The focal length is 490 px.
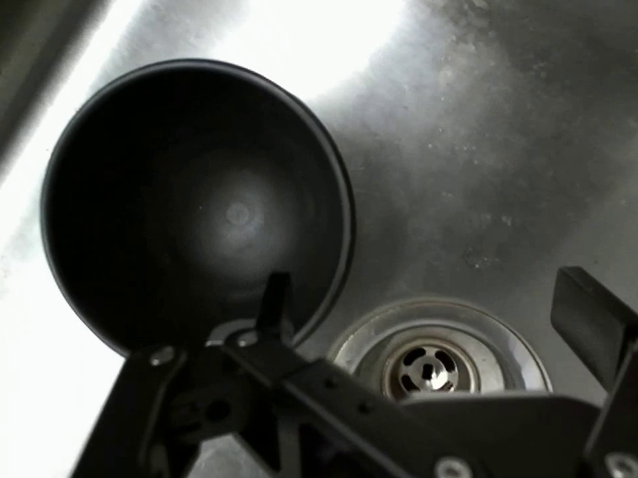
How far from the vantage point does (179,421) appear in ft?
0.344

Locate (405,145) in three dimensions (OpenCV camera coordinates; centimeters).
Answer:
(3.8, -4.1, 21.1)

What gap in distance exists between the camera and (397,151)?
21.2 cm

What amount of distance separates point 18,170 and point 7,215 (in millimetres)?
22

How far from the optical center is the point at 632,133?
19.8 cm

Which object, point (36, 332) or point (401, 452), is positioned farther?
point (36, 332)

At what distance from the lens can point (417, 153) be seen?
21.1 cm

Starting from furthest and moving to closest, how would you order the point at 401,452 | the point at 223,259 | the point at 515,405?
the point at 223,259
the point at 515,405
the point at 401,452

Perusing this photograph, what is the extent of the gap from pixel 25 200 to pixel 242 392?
0.178 meters

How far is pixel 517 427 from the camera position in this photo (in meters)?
0.087

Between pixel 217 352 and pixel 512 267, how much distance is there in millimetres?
142

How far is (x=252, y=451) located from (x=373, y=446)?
4.8 centimetres

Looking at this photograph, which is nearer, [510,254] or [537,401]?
[537,401]

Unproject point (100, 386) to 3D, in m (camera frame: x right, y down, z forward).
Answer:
(-0.104, 0.070, 0.235)

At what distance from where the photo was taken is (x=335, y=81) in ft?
0.699

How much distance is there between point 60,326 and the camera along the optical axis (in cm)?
23.5

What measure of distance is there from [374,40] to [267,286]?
0.410ft

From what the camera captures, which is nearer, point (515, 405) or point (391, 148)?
point (515, 405)

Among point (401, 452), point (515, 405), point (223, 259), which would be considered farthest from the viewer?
point (223, 259)

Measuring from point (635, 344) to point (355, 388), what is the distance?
0.209 ft

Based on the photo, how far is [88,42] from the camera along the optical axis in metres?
0.219

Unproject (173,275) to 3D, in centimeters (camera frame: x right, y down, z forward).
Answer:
(-6.2, 1.6, 21.1)

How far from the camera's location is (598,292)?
0.440 feet
